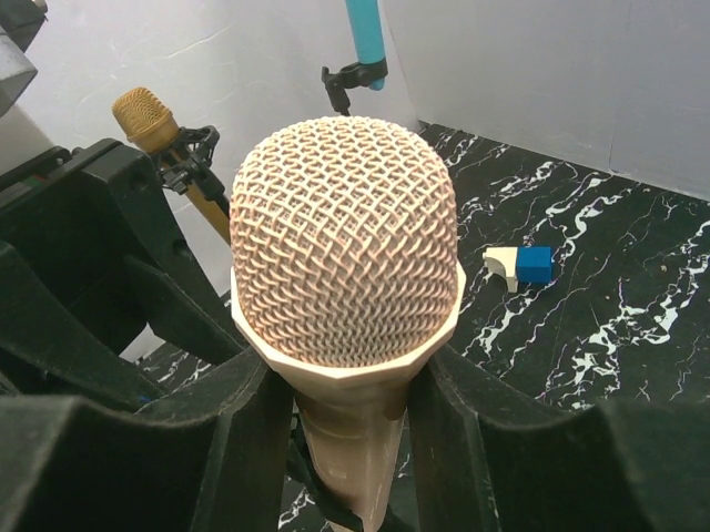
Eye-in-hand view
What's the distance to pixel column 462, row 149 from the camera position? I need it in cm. 77.1 centimeters
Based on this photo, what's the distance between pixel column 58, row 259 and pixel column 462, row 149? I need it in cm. 71.6 centimeters
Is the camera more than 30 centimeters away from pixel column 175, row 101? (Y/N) Y
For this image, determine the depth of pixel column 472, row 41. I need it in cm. 66.0 centimeters
